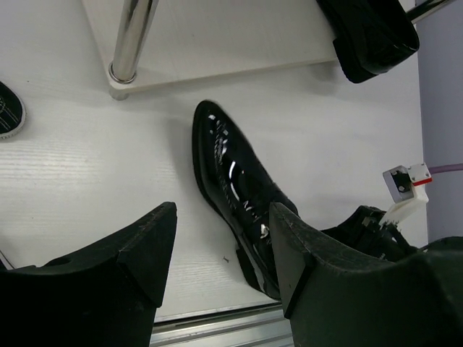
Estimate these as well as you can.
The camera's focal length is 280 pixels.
Operator: If I tell a helper to swap the sneaker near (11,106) with the black loafer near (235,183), in which direction would they carry the black loafer across the image, left or right?
Robot: left
Operator: Is the sneaker neither right of the centre nor in the exact middle of the photo?
Robot: yes
Operator: Ranked by vertical place in the image, with rank 1 nearest the top edge, which of the black loafer or the sneaker has the higher-numbered rank?
Robot: the black loafer
